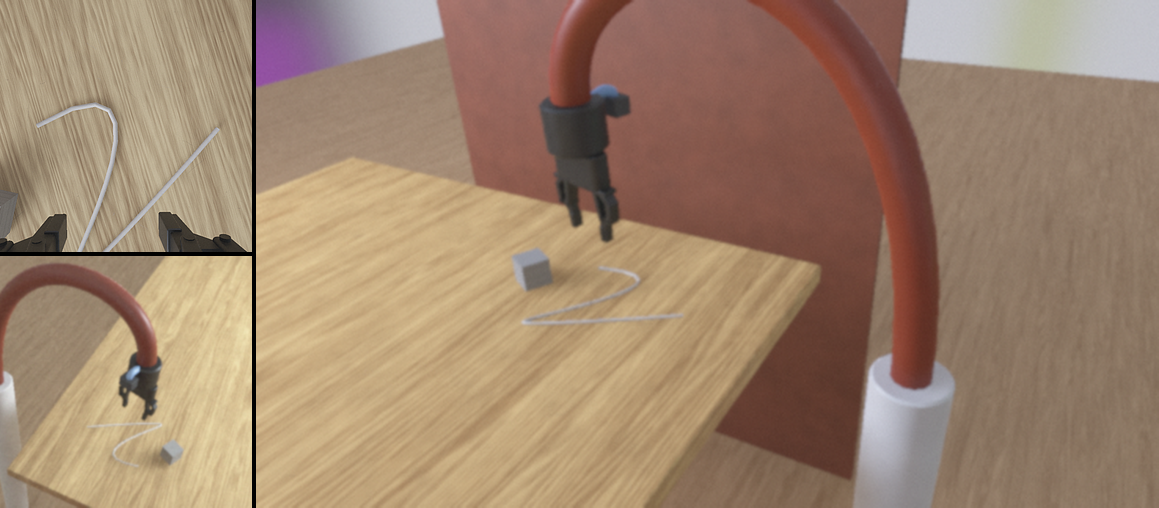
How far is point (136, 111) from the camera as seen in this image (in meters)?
0.248

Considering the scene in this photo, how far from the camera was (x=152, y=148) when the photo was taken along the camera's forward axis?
0.816 feet

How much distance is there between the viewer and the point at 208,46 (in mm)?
252

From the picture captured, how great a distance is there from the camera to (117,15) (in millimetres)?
246

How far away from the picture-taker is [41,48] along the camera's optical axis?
242 mm

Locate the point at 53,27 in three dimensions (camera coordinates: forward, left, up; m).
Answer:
(0.242, 0.072, 0.098)

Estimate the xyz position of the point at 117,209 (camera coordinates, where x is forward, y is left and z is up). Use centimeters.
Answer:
(24.6, 0.9, -8.3)

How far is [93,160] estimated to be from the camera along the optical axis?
245mm

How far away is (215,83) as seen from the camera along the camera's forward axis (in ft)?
0.828

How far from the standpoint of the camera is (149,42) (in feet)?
0.815

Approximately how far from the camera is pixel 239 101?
0.254 metres

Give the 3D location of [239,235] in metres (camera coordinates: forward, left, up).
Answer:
(0.254, -0.112, -0.109)

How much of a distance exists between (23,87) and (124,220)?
0.166 meters
